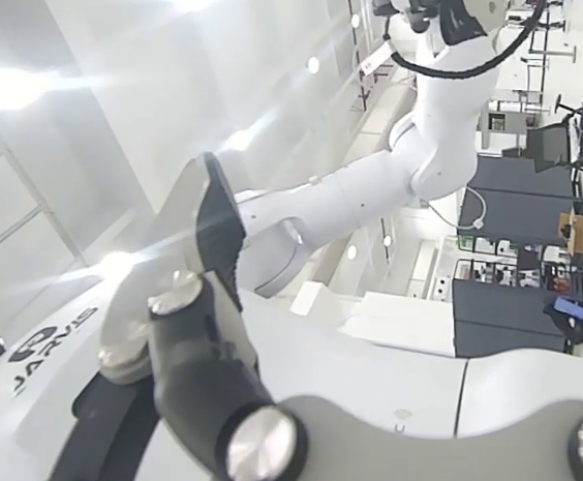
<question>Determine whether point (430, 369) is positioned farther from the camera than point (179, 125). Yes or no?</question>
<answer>no</answer>
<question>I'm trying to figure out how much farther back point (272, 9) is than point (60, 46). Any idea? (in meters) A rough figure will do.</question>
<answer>1.1</answer>
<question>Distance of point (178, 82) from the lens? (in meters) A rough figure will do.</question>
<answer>5.3</answer>
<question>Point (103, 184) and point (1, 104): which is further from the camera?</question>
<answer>point (103, 184)</answer>
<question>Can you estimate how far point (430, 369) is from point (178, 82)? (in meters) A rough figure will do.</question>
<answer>5.4</answer>
